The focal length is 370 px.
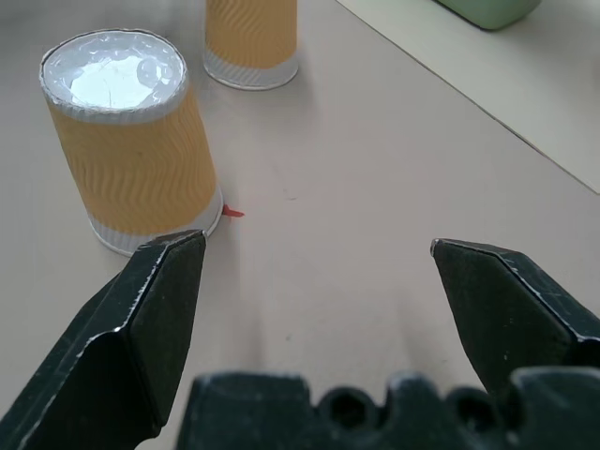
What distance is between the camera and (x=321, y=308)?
0.18 meters

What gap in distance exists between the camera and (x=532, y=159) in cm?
26.6

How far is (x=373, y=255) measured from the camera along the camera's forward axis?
203 millimetres

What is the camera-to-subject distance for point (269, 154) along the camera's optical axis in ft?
0.78

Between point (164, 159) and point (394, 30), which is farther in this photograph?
point (394, 30)

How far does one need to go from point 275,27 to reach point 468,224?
17.7 centimetres

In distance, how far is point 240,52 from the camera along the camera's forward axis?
249mm

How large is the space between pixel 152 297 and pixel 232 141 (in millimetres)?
189

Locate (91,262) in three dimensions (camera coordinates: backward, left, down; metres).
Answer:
(-0.181, 0.101, 0.018)

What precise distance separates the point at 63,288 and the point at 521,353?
0.18 meters

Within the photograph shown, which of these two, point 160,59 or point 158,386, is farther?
point 160,59

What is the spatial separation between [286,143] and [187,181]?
3.79 inches

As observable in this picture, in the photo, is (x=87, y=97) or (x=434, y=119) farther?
(x=434, y=119)

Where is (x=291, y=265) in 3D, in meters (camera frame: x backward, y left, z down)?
(-0.194, 0.003, 0.021)

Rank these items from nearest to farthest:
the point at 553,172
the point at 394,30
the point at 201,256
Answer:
1. the point at 201,256
2. the point at 553,172
3. the point at 394,30

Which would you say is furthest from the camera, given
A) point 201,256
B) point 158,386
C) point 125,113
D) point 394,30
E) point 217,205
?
point 394,30

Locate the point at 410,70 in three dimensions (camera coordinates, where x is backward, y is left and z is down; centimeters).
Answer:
(-31.8, -9.8, -13.3)

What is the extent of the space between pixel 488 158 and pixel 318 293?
0.551 ft

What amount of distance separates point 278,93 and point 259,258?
5.59 inches

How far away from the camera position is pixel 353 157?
0.25m

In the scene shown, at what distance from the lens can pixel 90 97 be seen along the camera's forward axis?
0.14m

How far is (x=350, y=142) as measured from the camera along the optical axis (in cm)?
25.4

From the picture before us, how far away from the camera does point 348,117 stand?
0.885ft
